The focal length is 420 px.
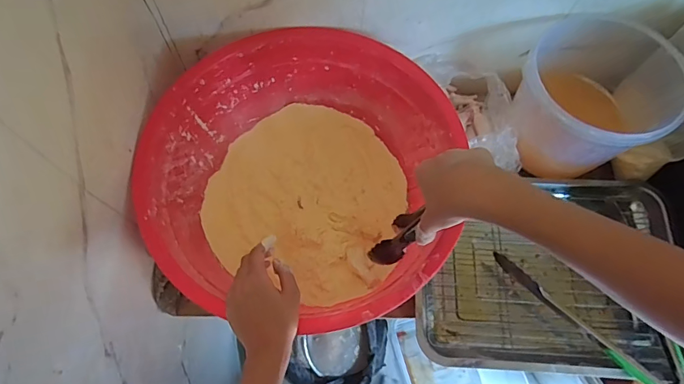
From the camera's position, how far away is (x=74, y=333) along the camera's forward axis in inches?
16.78

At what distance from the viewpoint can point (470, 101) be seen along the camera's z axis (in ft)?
2.42

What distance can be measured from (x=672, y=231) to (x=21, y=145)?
0.84 meters

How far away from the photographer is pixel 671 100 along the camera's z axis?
2.087 ft

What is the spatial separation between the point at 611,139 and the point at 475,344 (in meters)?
0.34

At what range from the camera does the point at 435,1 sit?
620 millimetres

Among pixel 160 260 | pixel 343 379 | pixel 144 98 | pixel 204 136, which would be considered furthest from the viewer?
pixel 343 379

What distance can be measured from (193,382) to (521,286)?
582mm

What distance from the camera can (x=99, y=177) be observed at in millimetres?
474

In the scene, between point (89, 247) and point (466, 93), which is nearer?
point (89, 247)

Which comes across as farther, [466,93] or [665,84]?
[466,93]

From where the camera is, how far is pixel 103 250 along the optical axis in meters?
0.48

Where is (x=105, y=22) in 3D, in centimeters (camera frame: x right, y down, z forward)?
(-28.5, -20.3, 48.9)

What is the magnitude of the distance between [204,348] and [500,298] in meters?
0.54

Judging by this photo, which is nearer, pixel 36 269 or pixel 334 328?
pixel 36 269

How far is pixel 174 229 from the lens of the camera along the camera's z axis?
0.57 metres

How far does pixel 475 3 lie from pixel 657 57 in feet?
0.88

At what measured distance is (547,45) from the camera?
681 millimetres

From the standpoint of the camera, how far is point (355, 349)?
1129 mm

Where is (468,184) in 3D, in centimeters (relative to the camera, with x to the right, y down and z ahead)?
(10.0, -0.6, 34.1)

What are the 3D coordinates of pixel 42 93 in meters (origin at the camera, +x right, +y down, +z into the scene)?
(-0.282, -0.093, 0.380)

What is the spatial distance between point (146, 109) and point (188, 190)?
0.440 ft

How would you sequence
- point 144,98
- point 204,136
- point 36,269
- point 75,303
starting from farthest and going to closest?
point 204,136 > point 144,98 > point 75,303 > point 36,269
